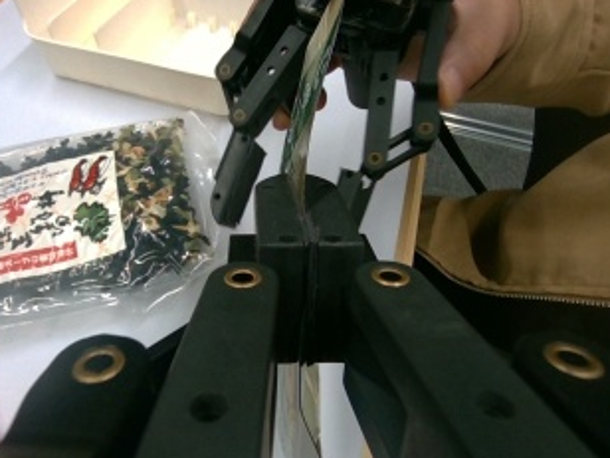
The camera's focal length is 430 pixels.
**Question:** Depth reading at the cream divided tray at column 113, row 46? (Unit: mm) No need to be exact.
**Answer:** Around 385mm.

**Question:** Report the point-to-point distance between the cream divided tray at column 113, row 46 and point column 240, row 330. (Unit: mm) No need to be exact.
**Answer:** Around 406mm.

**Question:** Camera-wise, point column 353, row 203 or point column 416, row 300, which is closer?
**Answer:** Point column 416, row 300.

